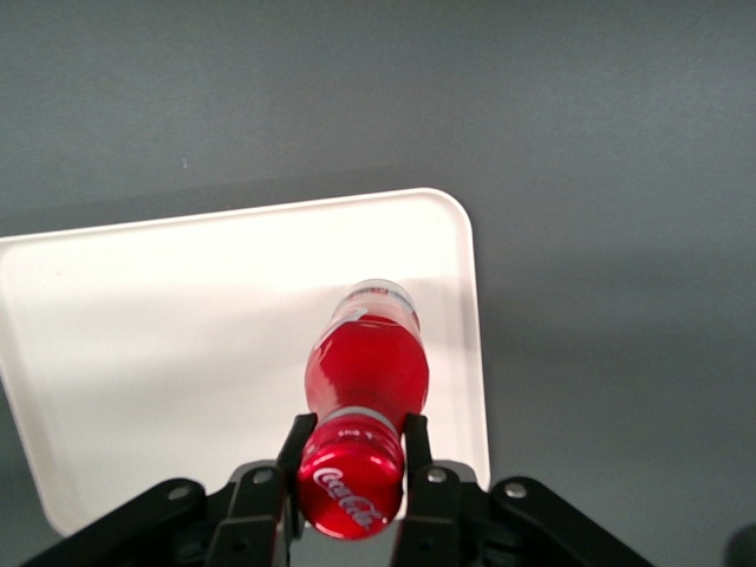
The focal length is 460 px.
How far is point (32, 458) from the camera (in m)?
0.38
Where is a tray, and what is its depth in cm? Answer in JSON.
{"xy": [177, 343], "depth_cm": 36.0}
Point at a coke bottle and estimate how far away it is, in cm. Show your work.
Position in the image: (364, 376)
Edge pixels: (308, 406), (419, 413)
Size in the image = √((419 − 308)² + (413 − 406)²) = 111 px
Actual size ≈ 4.0 cm
Depth = focal length × actual size / size in the image = 460 × 4.0 / 111 = 16.6 cm
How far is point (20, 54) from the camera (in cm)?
31.7
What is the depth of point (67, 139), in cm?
32.9
